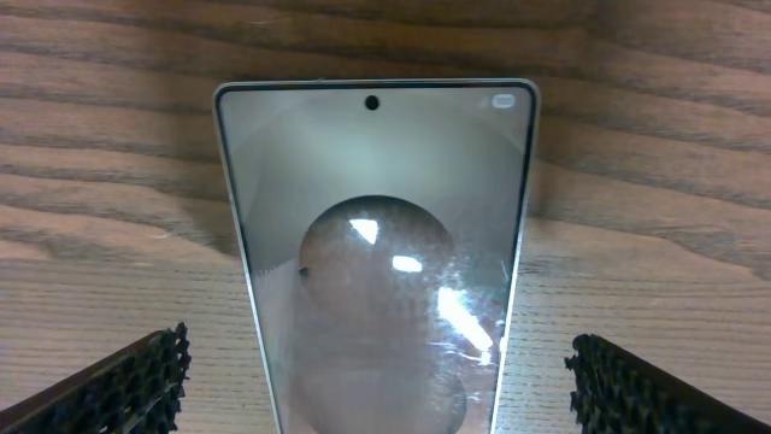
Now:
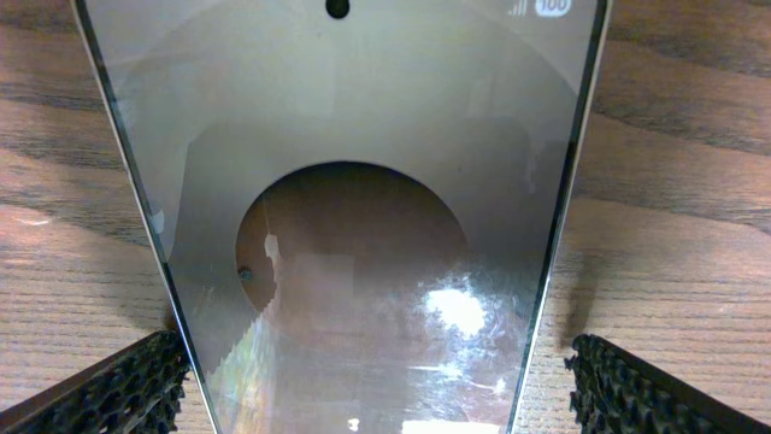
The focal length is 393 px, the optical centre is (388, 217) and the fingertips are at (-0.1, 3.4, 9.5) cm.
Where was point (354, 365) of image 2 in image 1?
[378, 341]
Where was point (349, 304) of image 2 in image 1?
[375, 294]
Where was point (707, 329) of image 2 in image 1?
[646, 318]
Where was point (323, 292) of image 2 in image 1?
[357, 285]
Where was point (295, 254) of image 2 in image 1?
[340, 259]
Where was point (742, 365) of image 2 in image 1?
[678, 349]
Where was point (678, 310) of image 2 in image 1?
[621, 303]
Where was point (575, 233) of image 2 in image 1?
[536, 244]
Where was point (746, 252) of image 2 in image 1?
[665, 258]
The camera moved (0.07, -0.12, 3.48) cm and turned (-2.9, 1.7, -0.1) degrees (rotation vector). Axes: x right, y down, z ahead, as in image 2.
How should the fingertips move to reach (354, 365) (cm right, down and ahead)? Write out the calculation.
In image 1: (378, 341)
Lens distortion: small
With the camera's turn undone = (378, 341) rotated by (2.9, -1.7, 0.1) degrees = (366, 320)
Disparity in y = 320 - 365 = -45 px
Pixels from centre = 320 - 217 = 103 px
Depth = (focal length * move down - pixels from centre * move ahead) / disparity = (393 * (-0.12) - 103 * 3.48) / (-45) = (-47.16 - 358.44) / (-45) = -405.6 / (-45) = 9.0 cm
Right of the camera = (x - centre x) * depth / focal length = (354 - 388) * 9.0 / 393 = -0.8 cm
Down from the camera = (y - centre y) * depth / focal length = (365 - 217) * 9.0 / 393 = 3.4 cm
Offset = (right, down, depth) - fingertips = (-0.8, 3.4, 9.0) - (-0.1, 3.4, 9.5) = (-0.7, 0.0, -0.5) cm
Between the fingers? yes
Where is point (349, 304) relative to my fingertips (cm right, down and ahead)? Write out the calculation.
In image 1: (375, 294)
Lens distortion: small
With the camera's turn undone = (375, 294) rotated by (2.9, -1.7, 0.1) degrees = (363, 274)
Disparity in y = 274 - 304 = -30 px
Pixels from centre = 274 - 217 = 57 px
Depth = (focal length * move down - pixels from centre * move ahead) / disparity = (393 * (-0.12) - 57 * 3.48) / (-30) = (-47.16 - 198.36) / (-30) = -245.52 / (-30) = 8.2 cm
Right of the camera = (x - centre x) * depth / focal length = (349 - 388) * 8.2 / 393 = -0.8 cm
Down from the camera = (y - centre y) * depth / focal length = (304 - 217) * 8.2 / 393 = 1.8 cm
Offset = (right, down, depth) - fingertips = (-0.8, 1.8, 8.2) - (-0.1, 3.4, 9.5) = (-0.7, -1.6, -1.3) cm
Between the fingers? no
